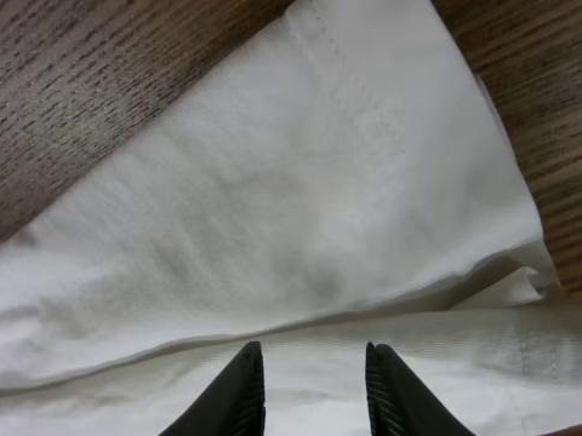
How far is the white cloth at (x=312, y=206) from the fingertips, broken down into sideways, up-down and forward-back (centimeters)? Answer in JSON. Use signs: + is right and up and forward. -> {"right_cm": -0.3, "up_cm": 2.7, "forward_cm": 3.2}
